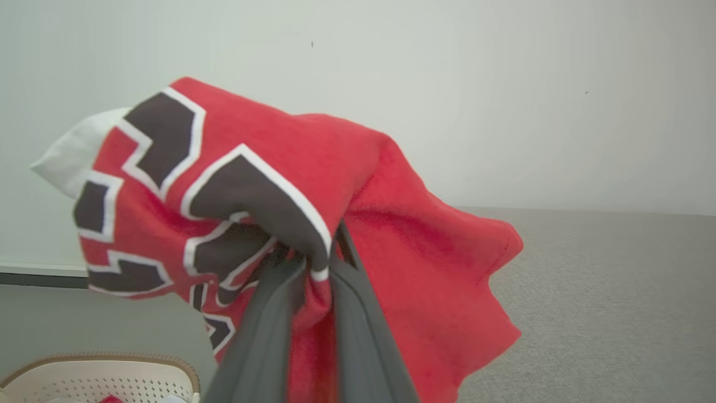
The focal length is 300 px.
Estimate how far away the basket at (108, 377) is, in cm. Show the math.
True span ≈ 28.1 cm
Edge pixels: (7, 377), (197, 377)
Span in pixels = 197 - 7 = 190 px
Depth = focal length × true span / span in pixels = 300 × 28.1 / 190 = 44.4 cm
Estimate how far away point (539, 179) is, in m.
0.679
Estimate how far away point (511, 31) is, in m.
0.542
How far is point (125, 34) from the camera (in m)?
0.529
